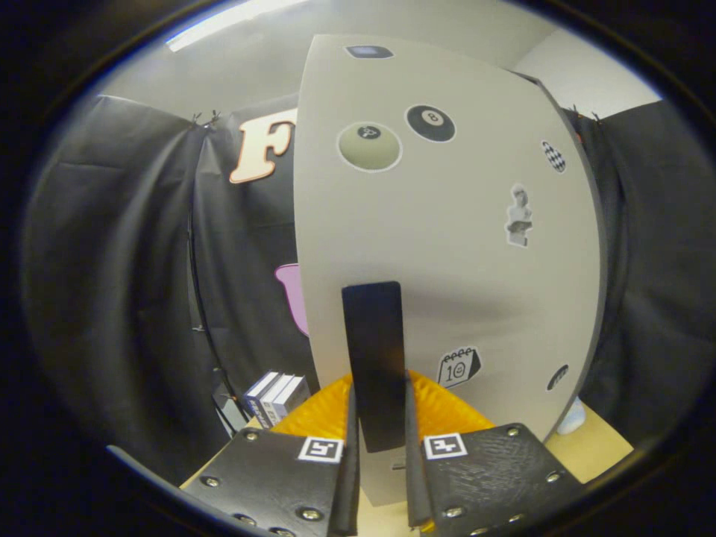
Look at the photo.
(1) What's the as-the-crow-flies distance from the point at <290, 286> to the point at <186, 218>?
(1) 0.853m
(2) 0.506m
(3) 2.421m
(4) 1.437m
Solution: 2
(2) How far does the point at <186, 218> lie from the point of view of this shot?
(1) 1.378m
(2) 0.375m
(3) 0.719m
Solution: 3
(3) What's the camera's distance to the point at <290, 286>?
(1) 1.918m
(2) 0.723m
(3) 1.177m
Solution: 2
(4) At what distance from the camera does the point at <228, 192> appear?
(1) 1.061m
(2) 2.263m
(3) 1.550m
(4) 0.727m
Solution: 4
